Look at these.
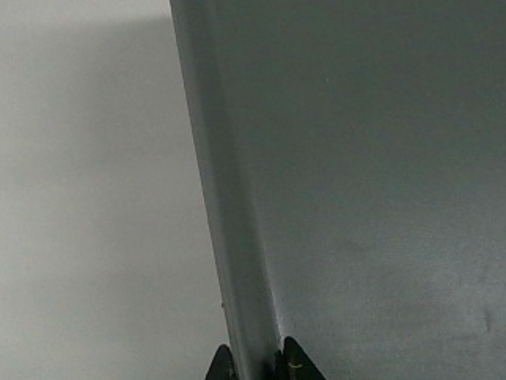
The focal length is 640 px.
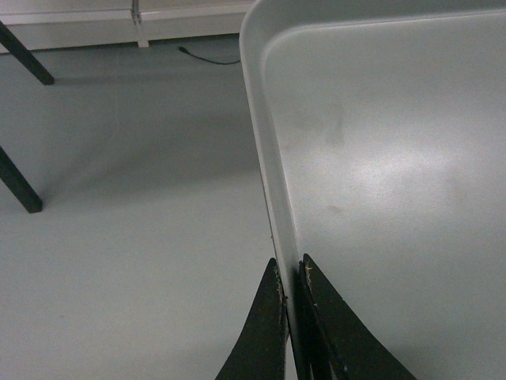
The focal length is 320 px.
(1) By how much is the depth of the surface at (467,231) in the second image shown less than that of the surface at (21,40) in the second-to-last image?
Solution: 9.0cm.
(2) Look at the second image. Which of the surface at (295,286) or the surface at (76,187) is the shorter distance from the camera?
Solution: The surface at (295,286).
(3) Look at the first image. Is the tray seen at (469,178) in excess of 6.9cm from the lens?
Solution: Yes.
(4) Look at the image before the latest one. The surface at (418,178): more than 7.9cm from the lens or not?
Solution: Yes.
